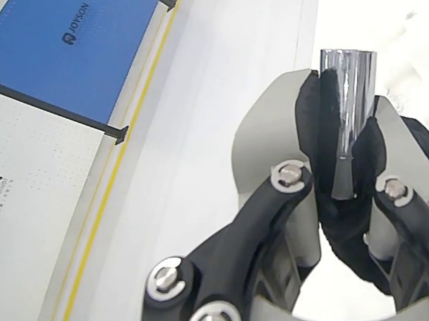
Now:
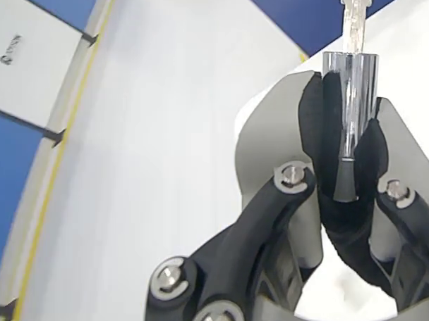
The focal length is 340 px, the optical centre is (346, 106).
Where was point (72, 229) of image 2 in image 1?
[176, 79]
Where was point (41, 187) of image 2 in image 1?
[155, 44]
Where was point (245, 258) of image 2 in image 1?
on the gripper
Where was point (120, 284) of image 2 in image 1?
[208, 126]
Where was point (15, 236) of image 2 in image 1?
[132, 78]
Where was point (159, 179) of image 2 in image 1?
[250, 47]
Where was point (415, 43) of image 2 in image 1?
out of view
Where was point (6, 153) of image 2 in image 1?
[129, 8]
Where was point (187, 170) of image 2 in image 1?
[274, 43]
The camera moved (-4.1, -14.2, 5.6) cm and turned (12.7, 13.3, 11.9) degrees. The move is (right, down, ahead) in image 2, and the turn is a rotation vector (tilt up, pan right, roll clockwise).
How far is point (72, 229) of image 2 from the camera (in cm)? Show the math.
In image 1: (176, 79)
Lens distortion: too large to triangulate
Depth by eye ≈ 208.5 cm
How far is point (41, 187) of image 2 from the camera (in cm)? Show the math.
In image 1: (155, 44)
Lens distortion: too large to triangulate
Depth by eye ≈ 264.2 cm
